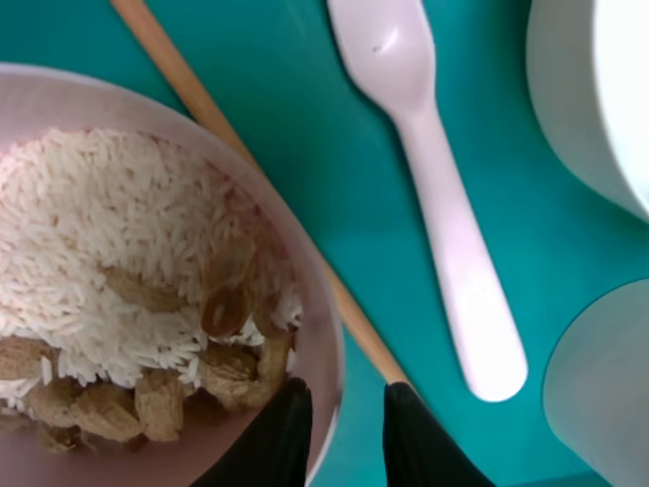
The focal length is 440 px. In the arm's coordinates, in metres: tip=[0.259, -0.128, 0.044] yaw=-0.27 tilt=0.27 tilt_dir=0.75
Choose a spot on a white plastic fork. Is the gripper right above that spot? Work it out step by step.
White plastic fork: at (381, 27)
Where the gripper would land: (323, 311)
Offset right in the image ≈ 0.016 m
Offset up in the image ≈ 0.086 m
Image right, in the arm's axes = (cos(yaw), sin(yaw)) = (cos(-0.27), sin(-0.27)) = (0.964, -0.267)
Image up, in the arm's axes = (-sin(yaw), cos(yaw)) = (0.267, 0.964)
Move = offset right * image right + offset up * image up = 0.016 * (0.964, -0.267) + 0.086 * (0.267, 0.964) = (0.038, 0.079) m
Goal = tip + move = (0.259, -0.128) + (0.038, 0.079) = (0.297, -0.049) m
Distance to move = sqrt(0.038^2 + 0.079^2) = 0.088 m
Lined up (within 0.02 m)? 0.088 >= 0.02, so no
